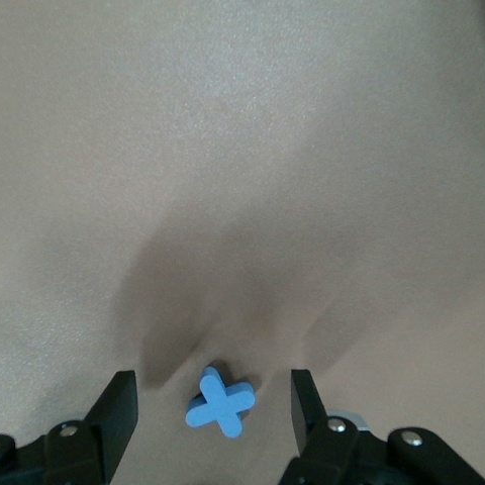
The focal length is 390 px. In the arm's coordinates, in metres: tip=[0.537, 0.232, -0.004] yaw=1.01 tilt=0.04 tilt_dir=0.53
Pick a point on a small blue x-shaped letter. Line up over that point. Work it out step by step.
Small blue x-shaped letter: pixel (221, 403)
Going straight down, the gripper lands at: (212, 386)
Gap right in the picture ≈ 0.004 m
Gap up in the picture ≈ -0.006 m
Picture right, in the arm's axes = (cos(yaw), sin(yaw)) = (cos(1.01), sin(1.01)) = (0.532, 0.847)
Picture up, in the arm's axes = (-sin(yaw), cos(yaw)) = (-0.847, 0.532)
Move = gap right × picture right + gap up × picture up = 0.004 × (0.532, 0.847) + (-0.006) × (-0.847, 0.532) = (0.007, 0.000) m
New position = tip + move = (0.537, 0.232) + (0.007, 0.000) = (0.544, 0.232) m
Length of the move = √(0.007² + 0.000²) = 0.007 m
Lined up before moving (within 0.02 m)? 0.007 < 0.02, so yes
